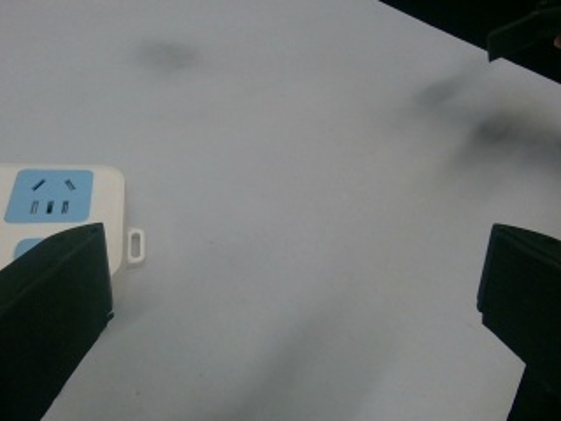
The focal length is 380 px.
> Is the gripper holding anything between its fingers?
No, there is nothing between the gripper's fingers.
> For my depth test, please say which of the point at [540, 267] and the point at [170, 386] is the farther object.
the point at [170, 386]
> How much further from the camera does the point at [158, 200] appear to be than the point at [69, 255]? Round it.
16 centimetres
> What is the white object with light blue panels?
A power strip
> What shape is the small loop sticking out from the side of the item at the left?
A rounded rectangle with a slot
